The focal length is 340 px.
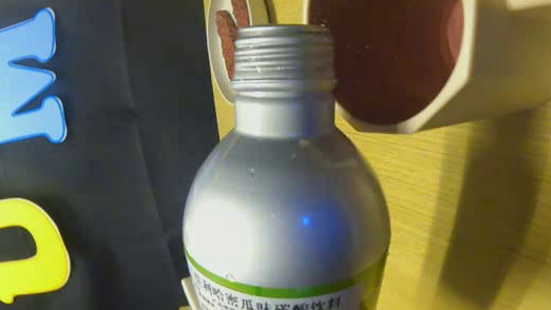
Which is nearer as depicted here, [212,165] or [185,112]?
[212,165]

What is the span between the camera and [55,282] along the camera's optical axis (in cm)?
65.1

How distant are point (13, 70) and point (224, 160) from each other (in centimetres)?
80.0

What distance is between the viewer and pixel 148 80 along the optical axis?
2.361 ft

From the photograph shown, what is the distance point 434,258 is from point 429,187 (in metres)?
0.064

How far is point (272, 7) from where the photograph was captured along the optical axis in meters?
0.384

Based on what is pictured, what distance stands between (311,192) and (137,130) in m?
0.720

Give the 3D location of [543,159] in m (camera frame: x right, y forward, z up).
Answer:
(0.146, 0.144, 0.000)

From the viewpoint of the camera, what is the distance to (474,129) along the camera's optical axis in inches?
7.32

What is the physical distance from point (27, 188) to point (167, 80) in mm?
437

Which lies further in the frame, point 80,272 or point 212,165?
point 80,272

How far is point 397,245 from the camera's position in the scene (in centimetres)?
26.1

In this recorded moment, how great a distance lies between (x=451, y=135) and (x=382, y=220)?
146 mm

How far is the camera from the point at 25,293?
61.3 centimetres

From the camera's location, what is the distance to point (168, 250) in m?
0.770

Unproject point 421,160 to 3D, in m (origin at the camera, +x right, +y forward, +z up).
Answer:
(0.105, 0.230, -0.004)

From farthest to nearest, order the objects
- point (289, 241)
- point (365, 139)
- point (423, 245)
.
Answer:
point (365, 139), point (423, 245), point (289, 241)

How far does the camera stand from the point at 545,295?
5.44 inches

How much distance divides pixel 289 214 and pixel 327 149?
0.073 ft

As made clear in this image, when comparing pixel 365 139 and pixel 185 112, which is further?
pixel 185 112

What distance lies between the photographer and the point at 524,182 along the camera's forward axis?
157mm

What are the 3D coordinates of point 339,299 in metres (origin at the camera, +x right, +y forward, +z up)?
(0.017, 0.083, -0.045)

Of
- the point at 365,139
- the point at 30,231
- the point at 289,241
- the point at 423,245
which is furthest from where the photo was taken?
the point at 30,231
